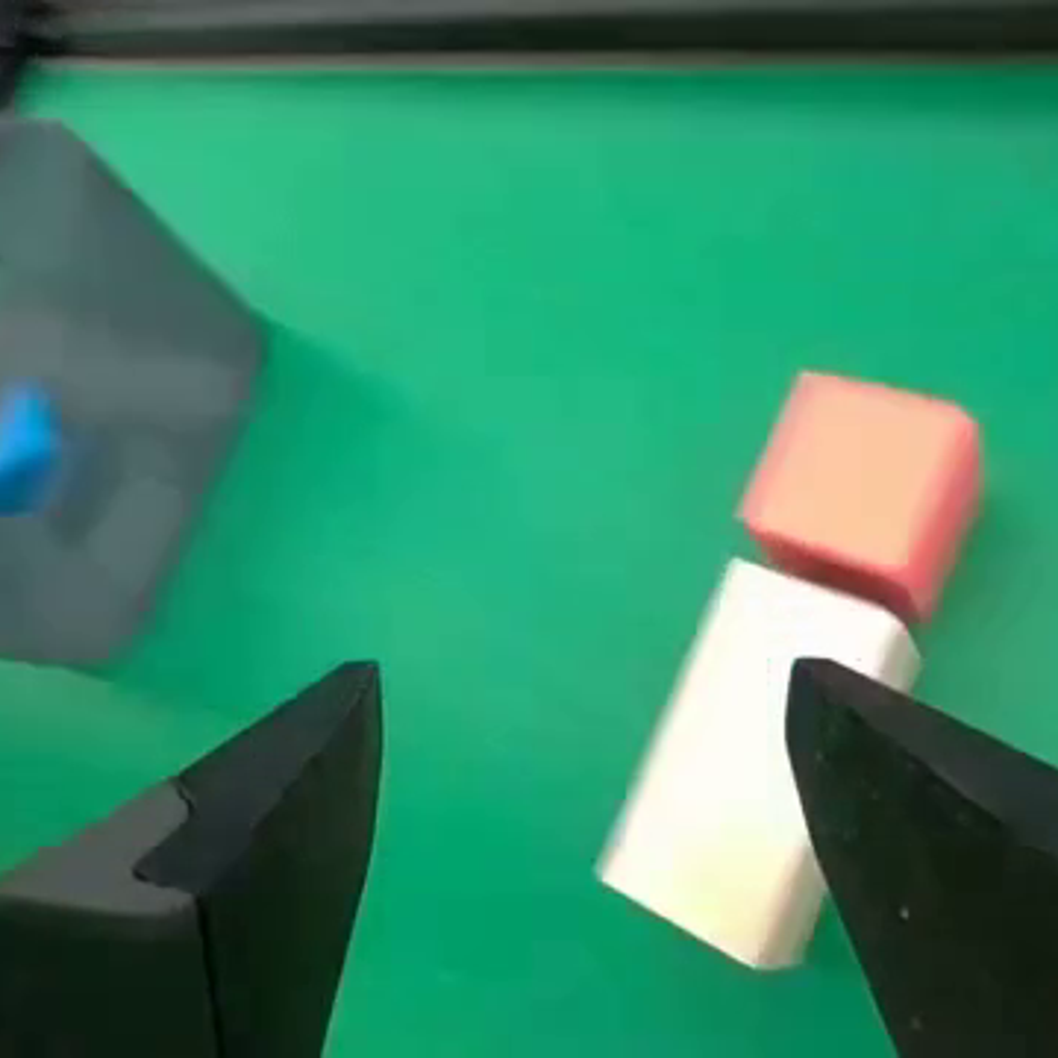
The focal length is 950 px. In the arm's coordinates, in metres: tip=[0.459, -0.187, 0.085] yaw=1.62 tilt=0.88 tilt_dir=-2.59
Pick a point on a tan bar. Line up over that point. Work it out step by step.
Tan bar: pixel (750, 771)
Spot straight below the gripper: (728, 759)
Offset right in the picture ≈ 0.004 m
Offset up in the picture ≈ -0.002 m
Picture right, in the arm's axes = (cos(yaw), sin(yaw)) = (cos(1.62), sin(1.62)) = (-0.049, 0.999)
Picture up, in the arm's axes = (-sin(yaw), cos(yaw)) = (-0.999, -0.049)
Move = offset right × picture right + offset up × picture up = 0.004 × (-0.049, 0.999) + (-0.002) × (-0.999, -0.049) = (0.002, 0.004) m
Goal = tip + move = (0.459, -0.187) + (0.002, 0.004) = (0.461, -0.183) m
Length of the move = √(0.002² + 0.004²) = 0.004 m
Lined up to begin with (within 0.02 m)? 0.004 < 0.02, so yes
